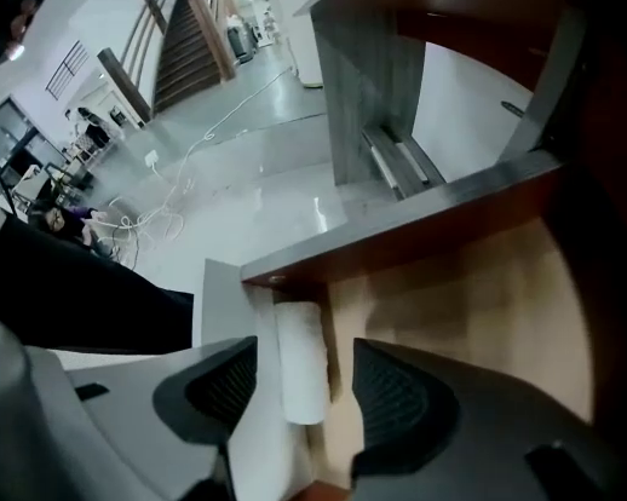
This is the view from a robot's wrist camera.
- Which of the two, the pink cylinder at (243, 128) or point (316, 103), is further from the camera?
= Not in frame.
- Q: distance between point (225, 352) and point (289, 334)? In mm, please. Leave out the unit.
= 65
